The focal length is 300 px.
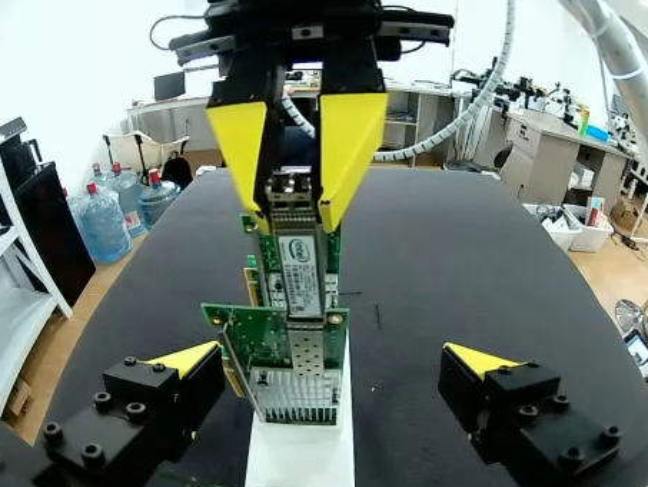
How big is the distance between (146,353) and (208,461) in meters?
0.135

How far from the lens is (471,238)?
42.0cm

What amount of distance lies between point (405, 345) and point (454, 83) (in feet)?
8.695

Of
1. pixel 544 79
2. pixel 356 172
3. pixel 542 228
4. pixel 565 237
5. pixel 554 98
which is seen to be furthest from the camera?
pixel 544 79

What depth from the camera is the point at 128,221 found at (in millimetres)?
1614

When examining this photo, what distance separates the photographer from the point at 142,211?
4.719 feet

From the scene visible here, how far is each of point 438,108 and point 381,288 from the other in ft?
8.677

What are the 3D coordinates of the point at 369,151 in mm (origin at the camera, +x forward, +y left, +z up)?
(109, -17, 35)

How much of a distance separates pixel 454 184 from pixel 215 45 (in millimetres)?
553

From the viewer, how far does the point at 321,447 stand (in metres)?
0.193

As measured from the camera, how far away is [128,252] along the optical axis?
159.1 cm

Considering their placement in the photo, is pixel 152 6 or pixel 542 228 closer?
pixel 542 228

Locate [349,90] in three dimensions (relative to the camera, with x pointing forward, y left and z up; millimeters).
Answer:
(110, -10, 61)

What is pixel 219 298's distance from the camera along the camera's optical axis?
0.328 metres

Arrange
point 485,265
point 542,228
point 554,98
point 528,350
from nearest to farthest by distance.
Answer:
point 528,350
point 485,265
point 542,228
point 554,98

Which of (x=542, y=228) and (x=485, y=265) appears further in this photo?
(x=542, y=228)

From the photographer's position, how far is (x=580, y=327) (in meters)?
0.266

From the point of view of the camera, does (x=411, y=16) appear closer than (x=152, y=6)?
Yes

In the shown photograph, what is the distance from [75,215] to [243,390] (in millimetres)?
1819

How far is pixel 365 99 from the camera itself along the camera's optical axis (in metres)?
0.109

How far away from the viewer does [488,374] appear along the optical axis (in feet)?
0.237

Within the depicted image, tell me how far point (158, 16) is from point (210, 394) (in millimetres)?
3588

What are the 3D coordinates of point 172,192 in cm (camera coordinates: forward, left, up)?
(145.4, 81.4, 26.8)
